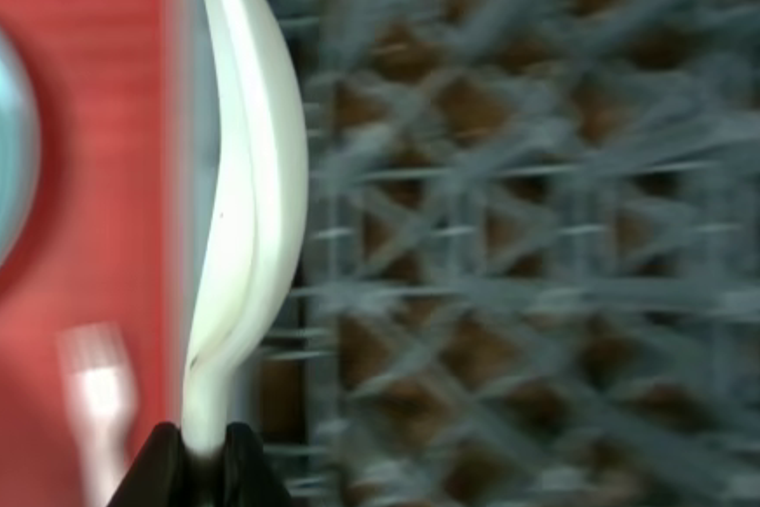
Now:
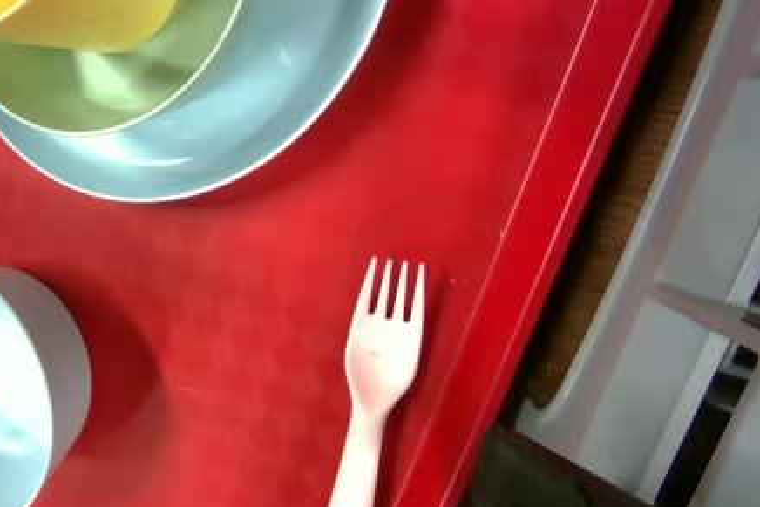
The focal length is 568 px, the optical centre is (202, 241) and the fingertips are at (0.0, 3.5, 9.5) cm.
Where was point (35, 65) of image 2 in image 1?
out of view
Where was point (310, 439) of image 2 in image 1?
[65, 485]
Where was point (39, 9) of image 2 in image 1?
out of view
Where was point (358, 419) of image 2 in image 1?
[94, 449]
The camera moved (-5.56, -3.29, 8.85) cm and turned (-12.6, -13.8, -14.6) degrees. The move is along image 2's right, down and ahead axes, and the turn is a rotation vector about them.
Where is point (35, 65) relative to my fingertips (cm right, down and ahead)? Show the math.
Match in image 1: out of view, so can't triangulate
Estimated depth ≈ 21.6 cm
Right of the camera = (x − centre x) × depth ÷ focal length = (35 − 202) × 21.6 ÷ 568 = -6.4 cm
Down from the camera = (y − centre y) × depth ÷ focal length = (65 − 241) × 21.6 ÷ 568 = -6.7 cm
Offset = (right, down, depth) − fingertips = (-6.4, -6.7, 21.6) − (0.0, 3.5, 9.5) = (-6.4, -10.2, 12.1) cm
Would the fingertips close on that exact spot? no
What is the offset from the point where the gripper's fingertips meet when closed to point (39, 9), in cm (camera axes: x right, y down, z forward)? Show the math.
Match in image 1: out of view, so can't triangulate
Estimated depth ≈ 14.8 cm
Right of the camera = (x − centre x) × depth ÷ focal length = (39 − 202) × 14.8 ÷ 568 = -4.2 cm
Down from the camera = (y − centre y) × depth ÷ focal length = (9 − 241) × 14.8 ÷ 568 = -6.0 cm
Offset = (right, down, depth) − fingertips = (-4.2, -6.0, 14.8) − (0.0, 3.5, 9.5) = (-4.2, -9.5, 5.3) cm
Would the fingertips close on that exact spot? no
